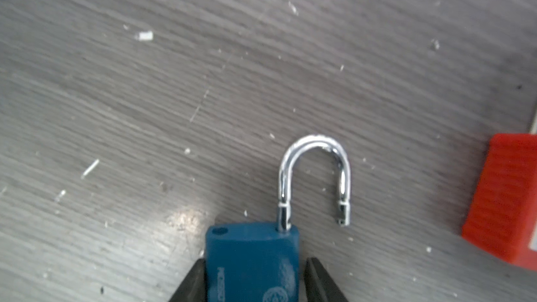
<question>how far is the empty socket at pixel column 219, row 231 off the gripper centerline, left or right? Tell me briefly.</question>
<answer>Around 1.5 cm left.</answer>
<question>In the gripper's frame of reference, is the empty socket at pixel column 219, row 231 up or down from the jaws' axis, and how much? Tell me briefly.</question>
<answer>Should be 1.7 cm up.</answer>
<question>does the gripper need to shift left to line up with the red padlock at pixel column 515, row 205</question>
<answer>No</answer>
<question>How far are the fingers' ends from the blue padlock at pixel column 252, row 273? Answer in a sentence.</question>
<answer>It measures 1.4 cm.</answer>
